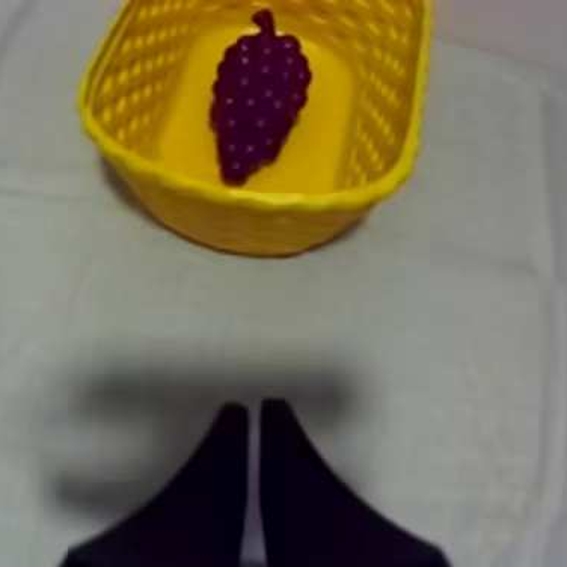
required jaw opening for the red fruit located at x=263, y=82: 59 mm.
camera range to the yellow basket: 397 mm.
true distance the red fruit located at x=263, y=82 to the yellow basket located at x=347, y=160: 80 mm.
